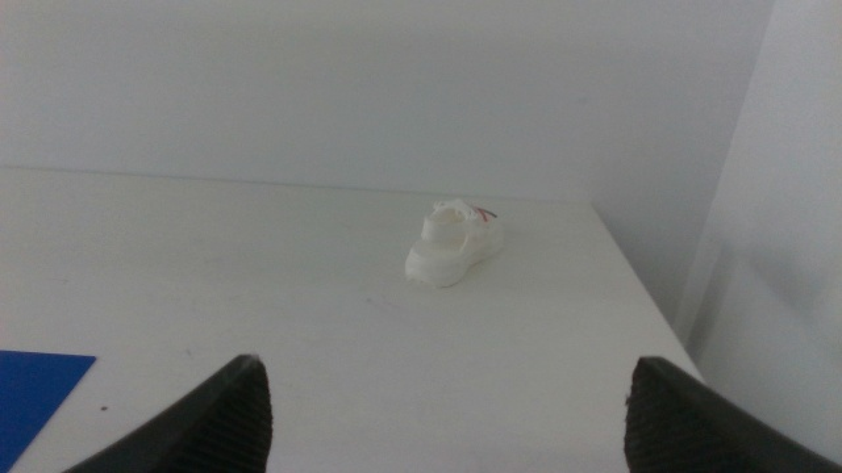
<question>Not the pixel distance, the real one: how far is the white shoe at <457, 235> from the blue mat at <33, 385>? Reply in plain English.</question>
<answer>The actual distance between the white shoe at <457, 235> and the blue mat at <33, 385> is close to 30.7 centimeters.</answer>
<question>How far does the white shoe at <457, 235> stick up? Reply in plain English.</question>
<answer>As it sits, the white shoe at <457, 235> is 4.4 centimeters tall.</answer>
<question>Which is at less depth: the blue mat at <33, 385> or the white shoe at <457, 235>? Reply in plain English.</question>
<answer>The blue mat at <33, 385> and the white shoe at <457, 235> differ in depth, and the closer of them is the blue mat.</answer>
